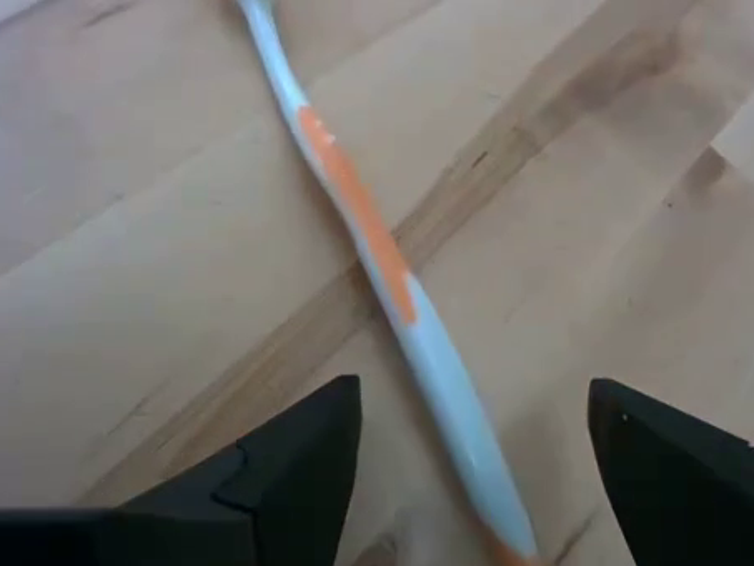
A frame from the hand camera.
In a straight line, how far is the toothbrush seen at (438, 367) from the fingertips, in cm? Approximately 1.0 centimetres.
